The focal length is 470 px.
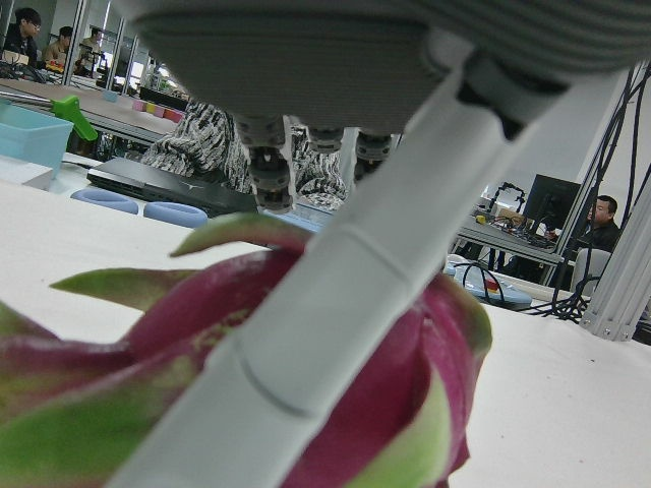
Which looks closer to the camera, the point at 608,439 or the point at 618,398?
the point at 608,439

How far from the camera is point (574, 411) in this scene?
0.365 meters

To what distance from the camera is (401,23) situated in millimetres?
77

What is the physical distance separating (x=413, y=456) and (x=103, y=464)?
0.063 meters

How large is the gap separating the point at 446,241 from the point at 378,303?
0.049 ft

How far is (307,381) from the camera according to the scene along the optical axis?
0.066 metres

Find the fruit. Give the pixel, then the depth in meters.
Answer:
(407,408), 0.111 meters

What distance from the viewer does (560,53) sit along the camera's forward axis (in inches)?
2.52

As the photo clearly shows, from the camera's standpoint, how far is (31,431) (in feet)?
0.279

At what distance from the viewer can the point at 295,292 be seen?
0.069 m

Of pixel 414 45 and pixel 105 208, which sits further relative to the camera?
pixel 105 208

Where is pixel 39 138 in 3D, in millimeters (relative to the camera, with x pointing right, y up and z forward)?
(-416, 149, 678)

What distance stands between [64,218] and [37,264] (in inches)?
4.53

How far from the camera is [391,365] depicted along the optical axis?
114 millimetres

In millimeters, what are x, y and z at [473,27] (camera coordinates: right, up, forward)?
(20, 29, 64)

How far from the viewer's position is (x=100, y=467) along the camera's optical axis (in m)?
0.086

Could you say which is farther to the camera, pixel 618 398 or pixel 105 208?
pixel 105 208

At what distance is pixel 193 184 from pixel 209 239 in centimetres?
98.6
